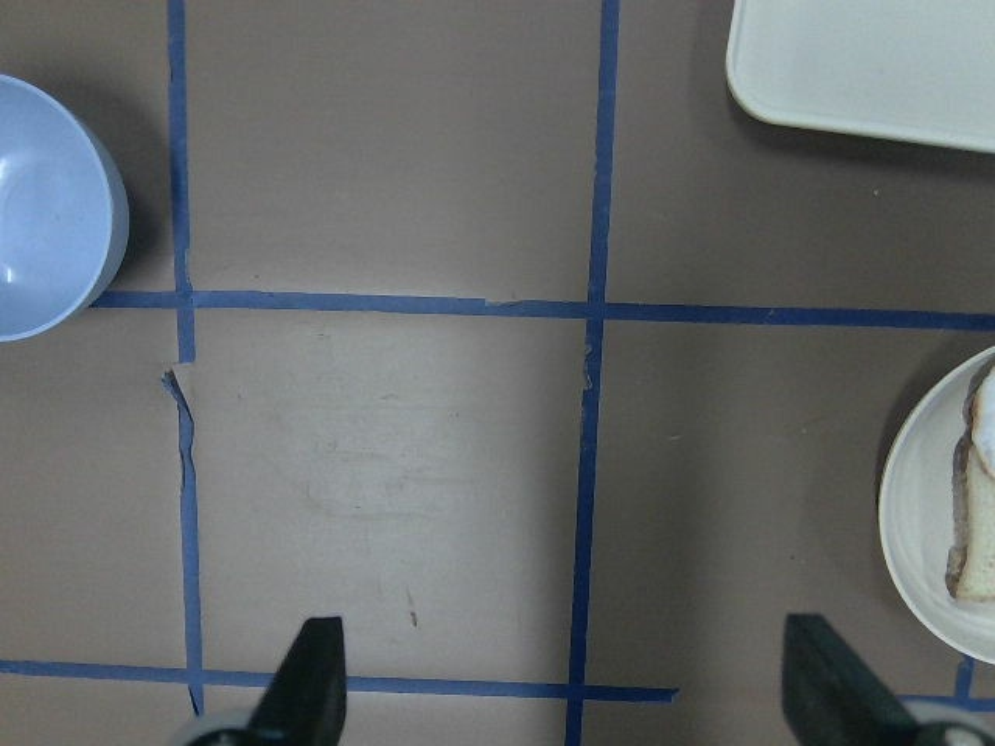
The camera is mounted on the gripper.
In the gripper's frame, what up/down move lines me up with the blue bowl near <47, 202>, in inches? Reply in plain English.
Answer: It's 5.1in up in the gripper's frame.
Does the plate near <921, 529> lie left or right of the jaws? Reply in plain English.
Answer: Right, no doubt.
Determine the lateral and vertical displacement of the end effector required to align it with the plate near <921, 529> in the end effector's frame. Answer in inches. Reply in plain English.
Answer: Shift 9.4in right and 2.5in down.
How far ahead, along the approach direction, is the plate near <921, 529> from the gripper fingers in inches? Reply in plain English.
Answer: 10.3in in the pointing direction.
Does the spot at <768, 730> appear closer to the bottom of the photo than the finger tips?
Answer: Yes.
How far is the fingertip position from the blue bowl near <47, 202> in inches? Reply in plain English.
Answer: 16.0in from the fingertips.
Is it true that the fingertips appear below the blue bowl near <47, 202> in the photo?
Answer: Yes.
